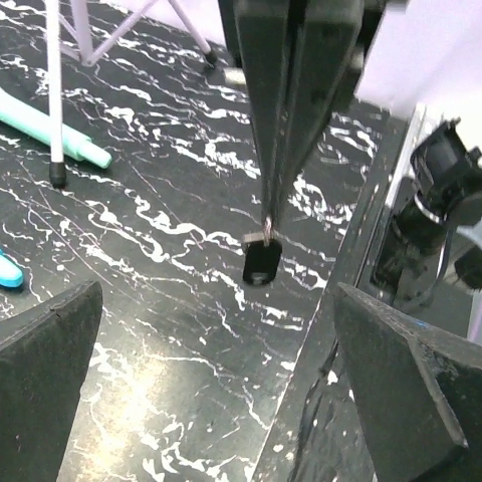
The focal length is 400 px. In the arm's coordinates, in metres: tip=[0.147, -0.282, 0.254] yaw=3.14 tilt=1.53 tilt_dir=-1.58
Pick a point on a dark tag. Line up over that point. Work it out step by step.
Dark tag: pixel (263, 258)
Where the gripper would land: (180, 431)
Gap right in the picture ≈ 0.038 m
Gap up in the picture ≈ 0.067 m
Picture right, in the arm's axes = (cos(yaw), sin(yaw)) = (cos(3.14), sin(3.14)) = (-1.000, 0.002)
Picture up, in the arm's axes = (-sin(yaw), cos(yaw)) = (-0.002, -1.000)
Move = gap right × picture right + gap up × picture up = 0.038 × (-1.000, 0.002) + 0.067 × (-0.002, -1.000) = (-0.038, -0.067) m
New position = tip + move = (0.147, -0.282) + (-0.038, -0.067) = (0.109, -0.349) m
Distance to move = √((-0.038)² + (-0.067)²) = 0.077 m
Lined up before moving (within 0.02 m)? 0.077 ≥ 0.02, so no
